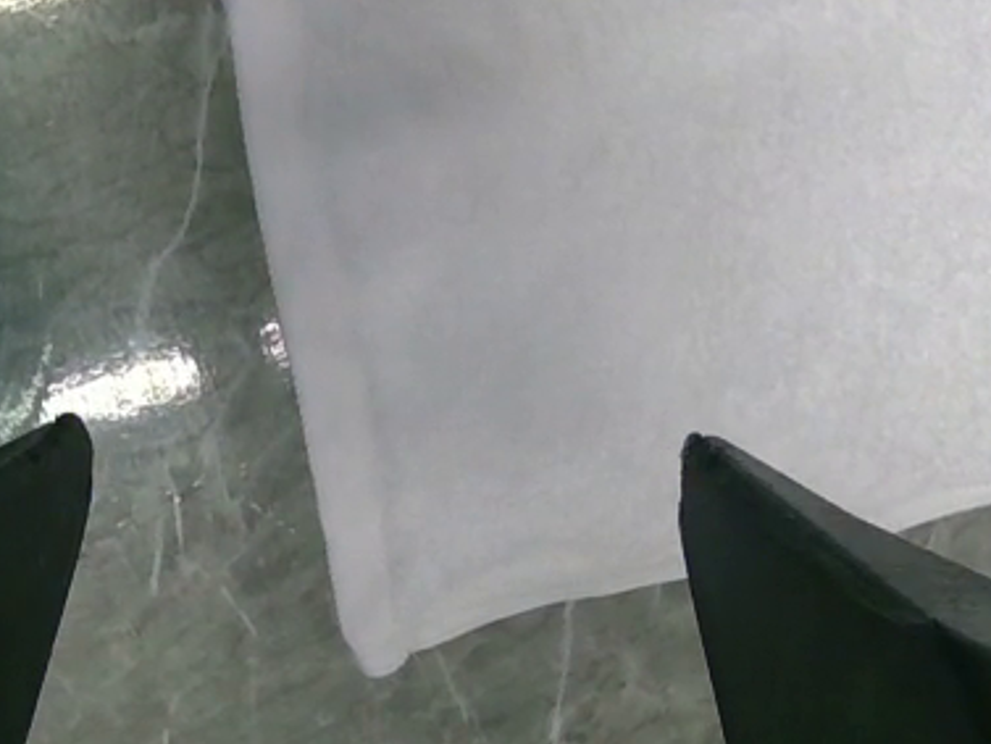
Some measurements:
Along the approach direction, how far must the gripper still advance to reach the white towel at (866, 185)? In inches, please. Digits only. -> 5.8
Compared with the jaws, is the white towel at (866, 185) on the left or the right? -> right
